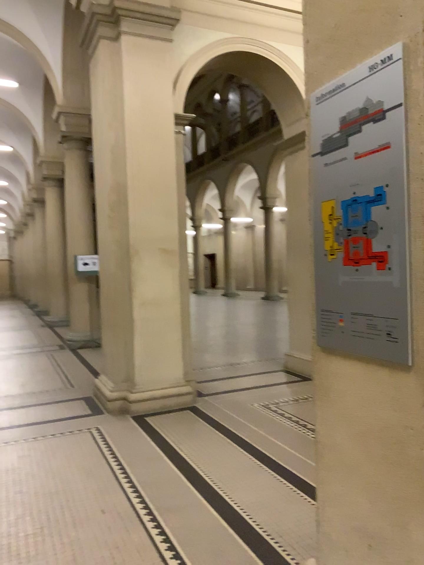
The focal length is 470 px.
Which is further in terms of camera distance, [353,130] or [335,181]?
[335,181]

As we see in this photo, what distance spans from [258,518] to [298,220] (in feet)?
6.12

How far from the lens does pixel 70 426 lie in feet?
14.7

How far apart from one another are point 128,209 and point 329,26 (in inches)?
138

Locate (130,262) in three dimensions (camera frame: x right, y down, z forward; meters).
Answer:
(-0.84, -0.14, 4.87)

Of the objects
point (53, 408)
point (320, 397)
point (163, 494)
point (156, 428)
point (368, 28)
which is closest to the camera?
point (368, 28)

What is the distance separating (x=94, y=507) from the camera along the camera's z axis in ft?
9.58

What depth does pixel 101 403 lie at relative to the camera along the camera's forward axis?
4.87 meters

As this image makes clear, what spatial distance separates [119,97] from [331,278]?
3.98 m

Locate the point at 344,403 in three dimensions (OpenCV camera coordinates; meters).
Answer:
(0.45, 0.43, 1.59)

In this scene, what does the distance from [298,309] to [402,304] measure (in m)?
0.49

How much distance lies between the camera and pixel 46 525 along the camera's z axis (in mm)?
2721

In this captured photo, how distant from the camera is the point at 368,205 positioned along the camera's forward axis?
1.45 m

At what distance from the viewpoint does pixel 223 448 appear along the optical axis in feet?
12.5

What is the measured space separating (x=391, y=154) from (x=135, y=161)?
3.90 metres

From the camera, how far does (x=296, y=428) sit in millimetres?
4234

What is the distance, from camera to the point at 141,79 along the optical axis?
4.92 meters

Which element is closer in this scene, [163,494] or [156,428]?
[163,494]

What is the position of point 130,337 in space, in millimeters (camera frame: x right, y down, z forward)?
(-836, 635, 4871)

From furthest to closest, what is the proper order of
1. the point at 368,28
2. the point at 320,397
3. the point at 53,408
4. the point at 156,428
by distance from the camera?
the point at 53,408, the point at 156,428, the point at 320,397, the point at 368,28

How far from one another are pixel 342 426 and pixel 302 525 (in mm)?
1330

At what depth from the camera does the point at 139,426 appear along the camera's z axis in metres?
4.41
